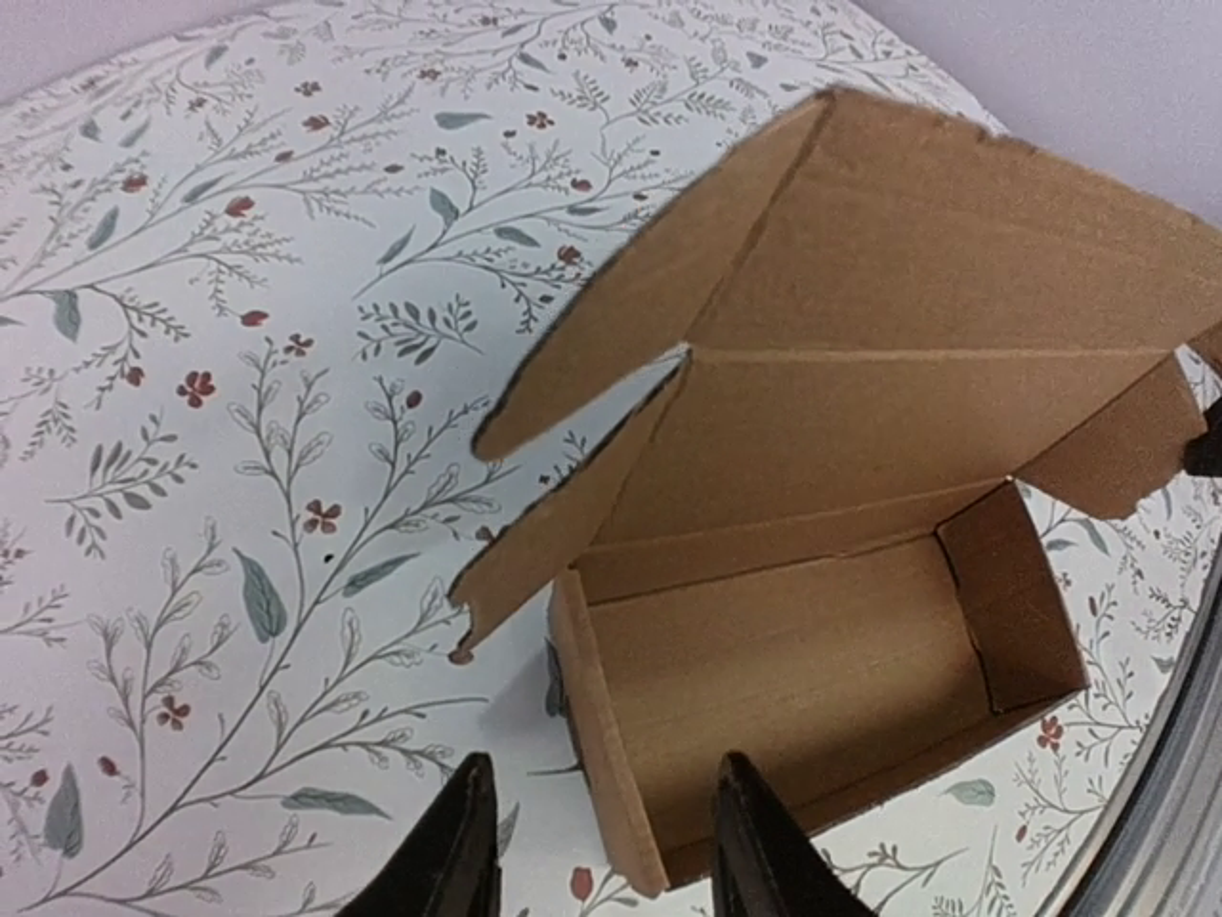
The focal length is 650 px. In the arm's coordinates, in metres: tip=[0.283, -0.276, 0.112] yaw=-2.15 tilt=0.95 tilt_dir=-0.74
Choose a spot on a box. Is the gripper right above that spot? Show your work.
Box: at (923, 310)
Going straight down, the gripper lands at: (529, 777)
Gap right in the image ≈ 0.046 m
Gap up in the image ≈ 0.071 m
Image right, in the arm's axes = (cos(yaw), sin(yaw)) = (cos(-2.15), sin(-2.15)) = (-0.547, -0.837)
Image up, in the arm's axes = (-sin(yaw), cos(yaw)) = (0.837, -0.547)
Move = gap right · image right + gap up · image up = 0.046 · (-0.547, -0.837) + 0.071 · (0.837, -0.547) = (0.034, -0.077) m
Target = tip + move = (0.283, -0.276) + (0.034, -0.077) = (0.317, -0.353) m
Distance to move = √(0.034² + (-0.077)²) = 0.084 m
Lined up (within 0.02 m)? 0.084 ≥ 0.02, so no
